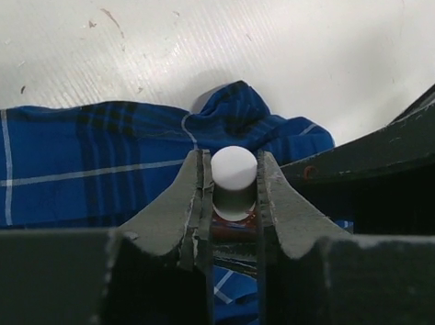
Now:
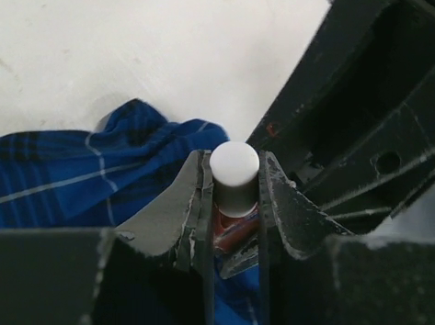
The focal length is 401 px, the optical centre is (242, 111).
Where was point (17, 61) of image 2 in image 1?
[125, 16]
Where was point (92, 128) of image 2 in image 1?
[189, 107]
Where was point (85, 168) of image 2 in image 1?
[177, 153]
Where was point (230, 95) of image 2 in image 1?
[338, 93]
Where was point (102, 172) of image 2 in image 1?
hidden
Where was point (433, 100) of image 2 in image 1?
moved
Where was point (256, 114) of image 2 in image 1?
[360, 118]
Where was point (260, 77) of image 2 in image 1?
[374, 77]
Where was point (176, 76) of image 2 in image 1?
[285, 61]
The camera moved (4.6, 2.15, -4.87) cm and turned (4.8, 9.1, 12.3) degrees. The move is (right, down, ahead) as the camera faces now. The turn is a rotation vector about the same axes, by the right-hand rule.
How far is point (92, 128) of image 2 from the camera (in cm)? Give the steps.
Same point in image 1: (189, 107)
Lens distortion: small
Corrected for the turn = (189, 107) rotated by (-4.8, -9.1, -12.3) degrees = (126, 160)
Shift in x = 126 - 92 = 34 px
Pixels from centre = 126 - 242 = -116 px
Depth = (focal length × move right - pixels from centre × move ahead) / shift = (401 × 4.6 - (-116) × (-4.87)) / 34 = (1844.6 - 564.92) / 34 = 1279.68 / 34 = 37.6 cm
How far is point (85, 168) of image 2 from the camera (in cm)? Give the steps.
Same point in image 1: (177, 153)
Lens distortion: small
Corrected for the turn = (177, 153) rotated by (-4.8, -9.1, -12.3) degrees = (123, 210)
Shift in y = 210 - 168 = 42 px
Pixels from centre = 210 - 111 = 99 px
Depth = (focal length × move down - pixels from centre × move ahead) / shift = (401 × 2.15 - 99 × (-4.87)) / 42 = (862.15 - (-482.13)) / 42 = 1344.28 / 42 = 32.0 cm
